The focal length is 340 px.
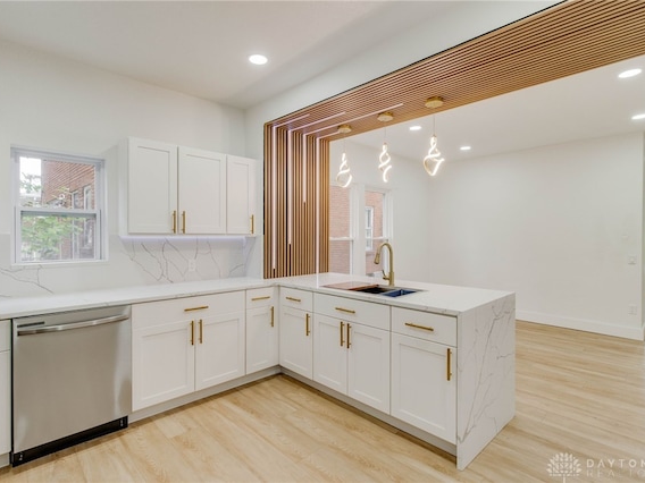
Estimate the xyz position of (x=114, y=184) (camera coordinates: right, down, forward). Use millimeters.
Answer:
(-1846, -507, 2968)

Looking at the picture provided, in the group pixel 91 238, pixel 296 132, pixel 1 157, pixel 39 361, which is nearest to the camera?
pixel 39 361

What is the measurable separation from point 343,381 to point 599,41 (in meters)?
2.79

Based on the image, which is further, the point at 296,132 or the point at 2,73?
the point at 296,132

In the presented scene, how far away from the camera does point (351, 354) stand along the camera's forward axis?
2.71 meters

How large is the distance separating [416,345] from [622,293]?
4356mm

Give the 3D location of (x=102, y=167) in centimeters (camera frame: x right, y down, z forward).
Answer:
(-196, -66, 298)

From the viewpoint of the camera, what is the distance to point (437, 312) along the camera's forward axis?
84.4 inches

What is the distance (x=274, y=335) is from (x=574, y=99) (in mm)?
3858

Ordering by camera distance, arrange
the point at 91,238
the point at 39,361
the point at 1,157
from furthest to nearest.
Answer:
the point at 91,238
the point at 1,157
the point at 39,361

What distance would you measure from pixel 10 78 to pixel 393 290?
339 centimetres

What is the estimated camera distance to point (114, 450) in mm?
2192

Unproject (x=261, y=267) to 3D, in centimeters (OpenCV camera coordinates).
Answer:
(-65, 27, 365)

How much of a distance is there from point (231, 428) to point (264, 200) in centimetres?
216

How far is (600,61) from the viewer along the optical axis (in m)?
2.30

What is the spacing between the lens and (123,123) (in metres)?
3.04

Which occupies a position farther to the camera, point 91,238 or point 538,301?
point 538,301

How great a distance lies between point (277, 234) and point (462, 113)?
2.53 meters

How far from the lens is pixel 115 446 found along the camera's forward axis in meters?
2.24

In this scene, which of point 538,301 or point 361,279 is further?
point 538,301

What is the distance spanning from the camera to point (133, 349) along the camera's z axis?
2457mm

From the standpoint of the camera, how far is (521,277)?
5.80 metres

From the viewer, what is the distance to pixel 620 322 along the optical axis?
4856 millimetres
